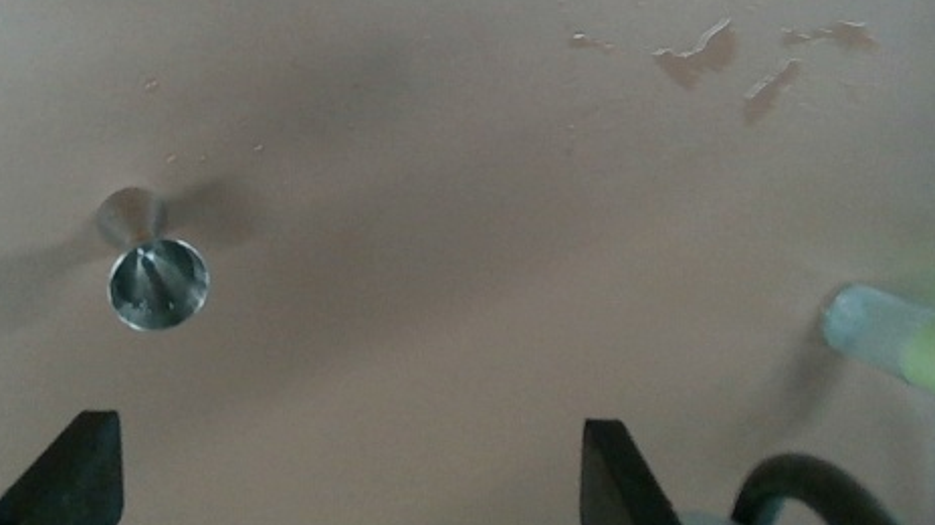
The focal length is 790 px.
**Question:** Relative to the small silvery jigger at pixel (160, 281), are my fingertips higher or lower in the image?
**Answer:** lower

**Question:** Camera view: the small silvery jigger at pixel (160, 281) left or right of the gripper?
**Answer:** left

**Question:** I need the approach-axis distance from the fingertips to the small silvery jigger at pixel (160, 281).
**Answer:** 222mm

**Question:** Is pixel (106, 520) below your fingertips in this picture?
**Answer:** yes

